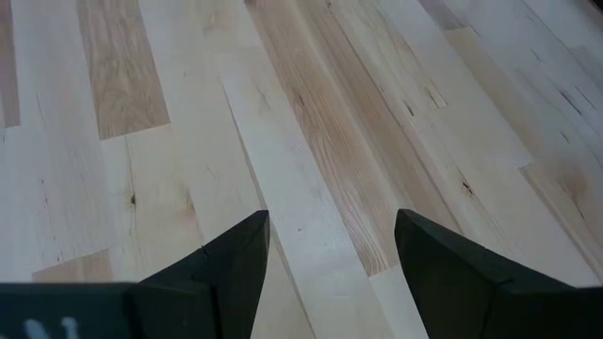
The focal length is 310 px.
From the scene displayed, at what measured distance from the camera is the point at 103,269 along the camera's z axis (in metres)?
0.172

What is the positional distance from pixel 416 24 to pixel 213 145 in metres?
0.230

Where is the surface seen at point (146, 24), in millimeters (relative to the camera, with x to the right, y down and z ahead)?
(-132, -121, 251)

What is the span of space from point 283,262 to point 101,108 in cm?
16.6

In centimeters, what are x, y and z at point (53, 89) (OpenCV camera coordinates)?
(-17.9, -5.7, 21.4)

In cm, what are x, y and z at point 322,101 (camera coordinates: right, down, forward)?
(1.3, -5.5, 24.3)

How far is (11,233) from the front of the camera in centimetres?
17.4

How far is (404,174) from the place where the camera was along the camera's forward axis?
22.6cm

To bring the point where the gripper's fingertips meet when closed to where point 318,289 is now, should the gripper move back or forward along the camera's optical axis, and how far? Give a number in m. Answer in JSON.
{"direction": "forward", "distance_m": 0.075}

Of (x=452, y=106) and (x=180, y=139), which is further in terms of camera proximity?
(x=452, y=106)

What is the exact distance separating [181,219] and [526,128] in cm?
28.5

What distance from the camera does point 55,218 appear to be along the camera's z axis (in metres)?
0.180

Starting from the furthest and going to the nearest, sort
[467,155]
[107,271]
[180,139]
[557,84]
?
[557,84] > [467,155] > [180,139] > [107,271]

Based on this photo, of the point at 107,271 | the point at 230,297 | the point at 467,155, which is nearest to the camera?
the point at 230,297

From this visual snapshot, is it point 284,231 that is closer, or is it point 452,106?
point 284,231

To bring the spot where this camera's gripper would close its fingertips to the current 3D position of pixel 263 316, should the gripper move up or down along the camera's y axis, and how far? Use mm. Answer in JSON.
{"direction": "down", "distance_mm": 65}

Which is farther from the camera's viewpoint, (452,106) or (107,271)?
(452,106)

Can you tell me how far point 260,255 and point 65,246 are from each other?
15.1cm

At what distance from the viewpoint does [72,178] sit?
0.191 m

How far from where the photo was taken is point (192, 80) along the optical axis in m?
0.234

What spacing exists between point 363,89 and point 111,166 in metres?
0.193

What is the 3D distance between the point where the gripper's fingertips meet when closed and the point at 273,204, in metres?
0.098

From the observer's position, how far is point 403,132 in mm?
242

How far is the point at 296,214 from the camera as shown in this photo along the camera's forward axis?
20.2 cm

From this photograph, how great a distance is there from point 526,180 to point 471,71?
0.110 metres

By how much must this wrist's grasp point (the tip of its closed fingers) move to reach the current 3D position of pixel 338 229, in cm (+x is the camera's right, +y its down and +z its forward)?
(1.1, 2.0, 9.2)

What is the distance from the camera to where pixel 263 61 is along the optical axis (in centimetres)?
25.1
